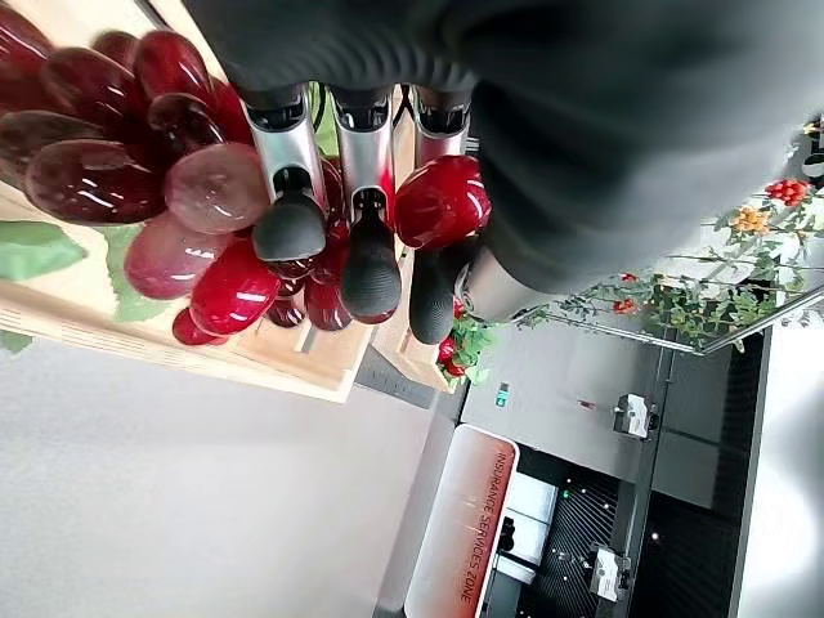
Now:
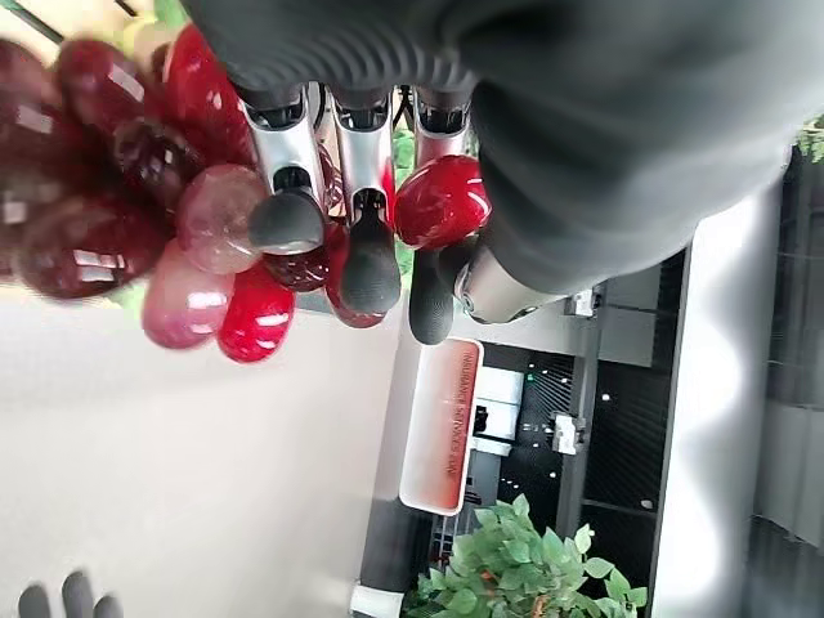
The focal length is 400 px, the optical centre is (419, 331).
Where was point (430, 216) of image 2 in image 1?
moved
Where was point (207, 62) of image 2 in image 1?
hidden
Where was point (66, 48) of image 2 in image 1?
moved
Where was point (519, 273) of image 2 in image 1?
on the gripper
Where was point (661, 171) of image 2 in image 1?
on the gripper
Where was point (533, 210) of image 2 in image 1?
on the gripper
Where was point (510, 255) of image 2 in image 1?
on the gripper
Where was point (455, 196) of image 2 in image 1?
moved
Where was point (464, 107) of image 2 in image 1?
on the gripper
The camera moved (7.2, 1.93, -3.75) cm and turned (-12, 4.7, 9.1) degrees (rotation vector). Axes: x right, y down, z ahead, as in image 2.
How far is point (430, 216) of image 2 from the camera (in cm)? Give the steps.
Match in image 1: it moved, so can't triangulate
Depth by eye ≈ 12.0 cm
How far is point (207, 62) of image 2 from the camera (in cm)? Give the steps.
Match in image 1: hidden, so can't triangulate
Depth by eye ≈ 11.4 cm
